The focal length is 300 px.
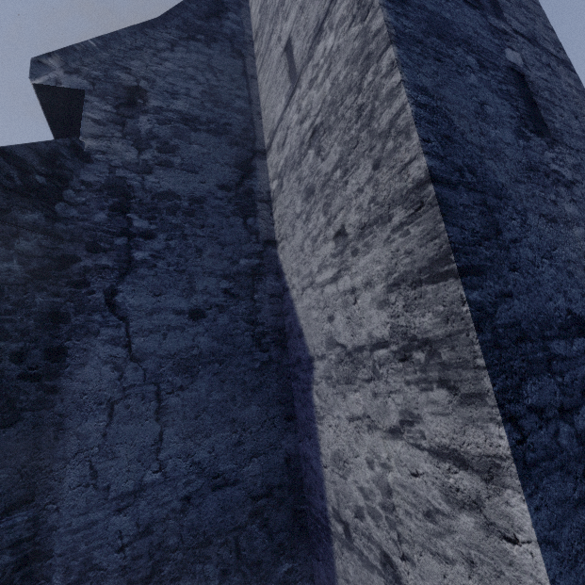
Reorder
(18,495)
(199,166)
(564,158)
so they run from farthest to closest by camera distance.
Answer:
(199,166)
(564,158)
(18,495)

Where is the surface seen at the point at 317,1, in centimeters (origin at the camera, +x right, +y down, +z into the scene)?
(27, -309, 321)

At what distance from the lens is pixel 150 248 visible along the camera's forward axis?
3558mm

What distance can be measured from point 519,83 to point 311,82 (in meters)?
2.06

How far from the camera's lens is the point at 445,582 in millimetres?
1703

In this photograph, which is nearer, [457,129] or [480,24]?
[457,129]

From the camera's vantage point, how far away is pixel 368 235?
2374mm

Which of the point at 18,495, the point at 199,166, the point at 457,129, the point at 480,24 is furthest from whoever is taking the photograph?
the point at 199,166

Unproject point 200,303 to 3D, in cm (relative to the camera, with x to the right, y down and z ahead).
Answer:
(-110, 14, 358)

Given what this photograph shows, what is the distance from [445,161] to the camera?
1968 millimetres

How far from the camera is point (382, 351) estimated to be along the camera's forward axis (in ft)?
7.24

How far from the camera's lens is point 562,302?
1.99 m

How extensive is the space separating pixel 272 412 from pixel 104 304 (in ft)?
7.16

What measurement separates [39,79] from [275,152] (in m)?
2.96

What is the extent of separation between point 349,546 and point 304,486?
2.78 feet

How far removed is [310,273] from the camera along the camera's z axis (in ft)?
10.7

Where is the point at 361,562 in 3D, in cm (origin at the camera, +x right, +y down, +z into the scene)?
(55, 216, 240)

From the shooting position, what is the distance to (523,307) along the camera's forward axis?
1798mm

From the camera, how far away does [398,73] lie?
2110 millimetres

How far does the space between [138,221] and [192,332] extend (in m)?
1.48

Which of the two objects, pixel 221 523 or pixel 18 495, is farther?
pixel 221 523

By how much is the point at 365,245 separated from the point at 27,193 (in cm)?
333

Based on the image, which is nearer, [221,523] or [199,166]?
[221,523]
